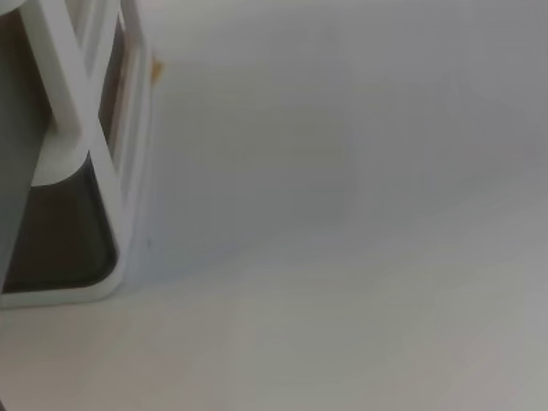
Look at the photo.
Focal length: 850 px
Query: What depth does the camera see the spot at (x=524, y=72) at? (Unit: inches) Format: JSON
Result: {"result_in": 22.2}
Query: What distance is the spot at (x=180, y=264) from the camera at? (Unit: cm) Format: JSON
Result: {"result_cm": 47.2}
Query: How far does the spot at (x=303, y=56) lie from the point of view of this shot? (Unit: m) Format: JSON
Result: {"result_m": 0.583}
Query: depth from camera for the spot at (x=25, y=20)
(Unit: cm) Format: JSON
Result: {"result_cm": 35.1}
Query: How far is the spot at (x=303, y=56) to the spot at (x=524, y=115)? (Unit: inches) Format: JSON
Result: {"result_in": 5.9}
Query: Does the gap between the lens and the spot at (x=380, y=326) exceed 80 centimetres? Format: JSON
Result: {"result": false}
